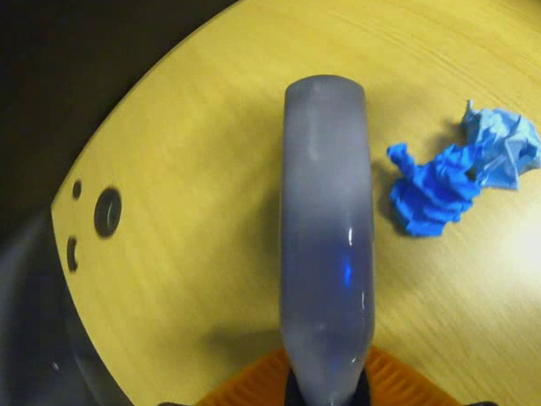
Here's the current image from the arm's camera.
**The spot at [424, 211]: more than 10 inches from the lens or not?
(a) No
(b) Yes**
a

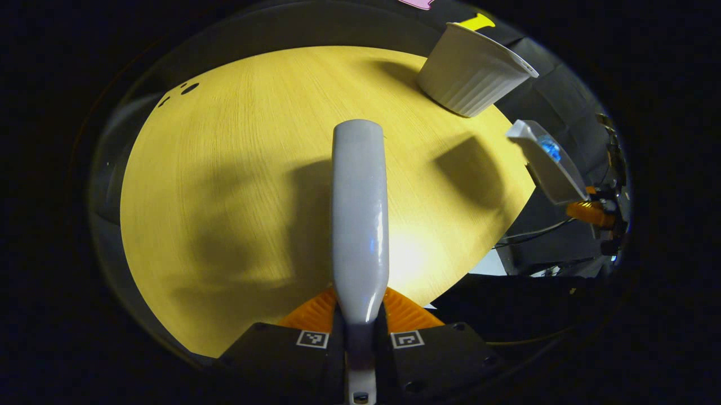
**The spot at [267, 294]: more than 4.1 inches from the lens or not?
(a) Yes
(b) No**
a

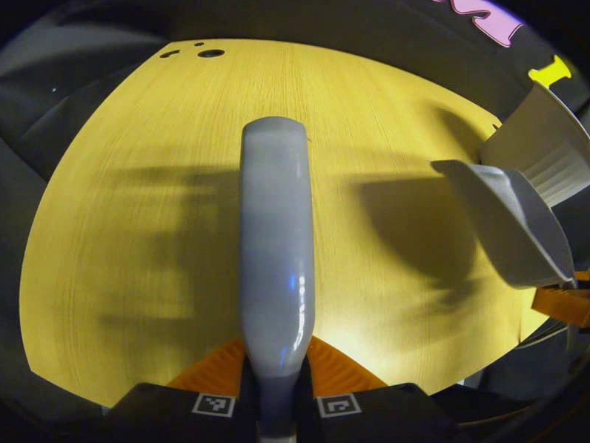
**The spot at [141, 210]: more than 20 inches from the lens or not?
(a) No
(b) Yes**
a

